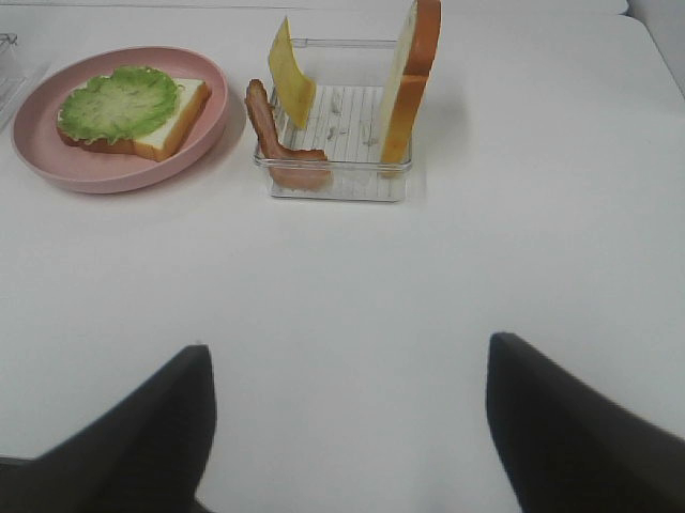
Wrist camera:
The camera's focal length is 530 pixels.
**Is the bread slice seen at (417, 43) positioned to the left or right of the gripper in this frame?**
right

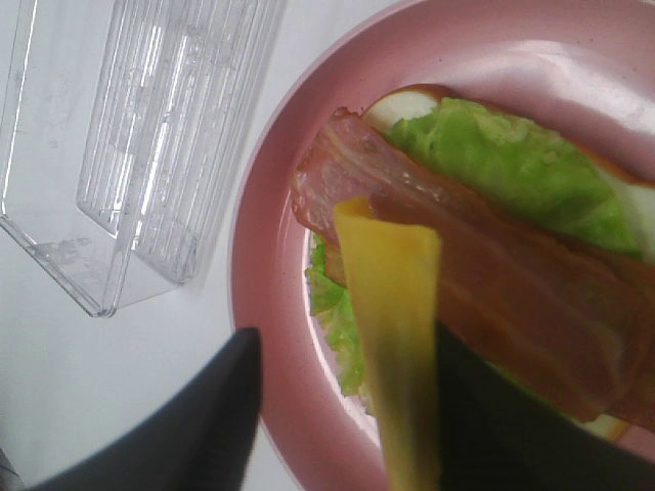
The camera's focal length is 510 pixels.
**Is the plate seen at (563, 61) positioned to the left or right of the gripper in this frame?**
right

